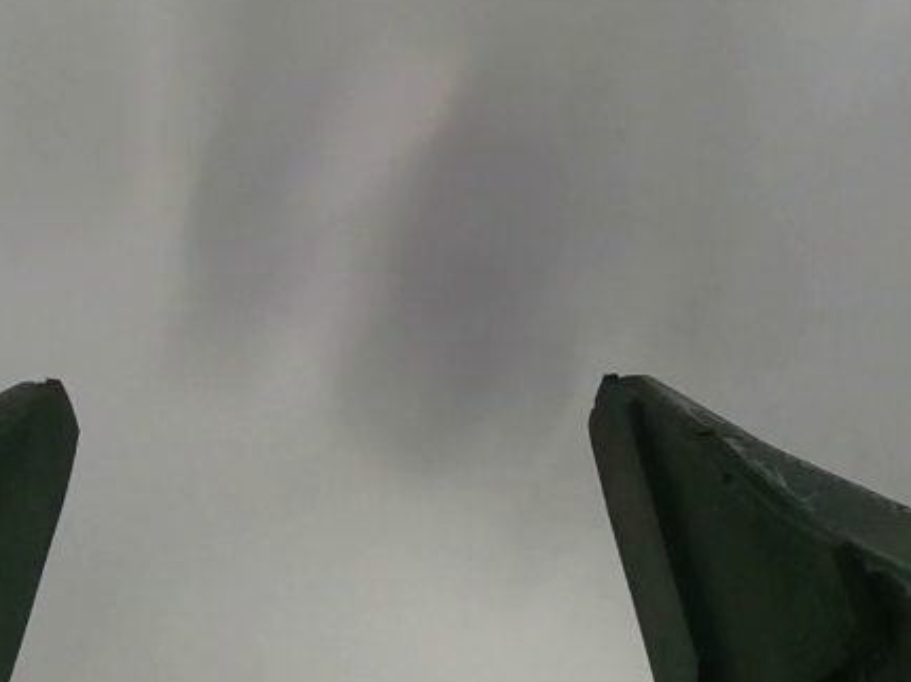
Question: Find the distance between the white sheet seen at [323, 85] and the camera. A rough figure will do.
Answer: 19 cm or so.

